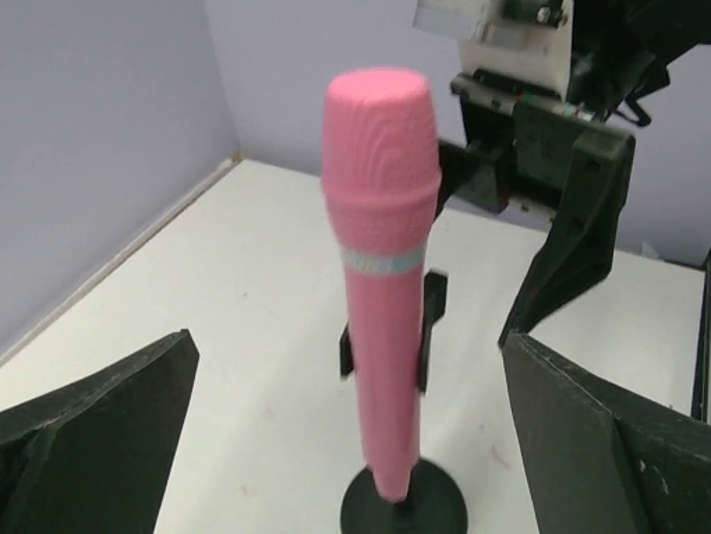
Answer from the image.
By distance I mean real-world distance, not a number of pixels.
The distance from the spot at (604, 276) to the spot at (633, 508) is 9.9 in.
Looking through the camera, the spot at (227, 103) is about 35.9 in away.
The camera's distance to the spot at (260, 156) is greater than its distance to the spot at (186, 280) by 9.5 in.
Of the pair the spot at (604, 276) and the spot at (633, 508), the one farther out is the spot at (604, 276).
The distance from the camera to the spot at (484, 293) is 26.1 in.
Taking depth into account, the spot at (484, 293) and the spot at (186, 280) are 15.1 in apart.
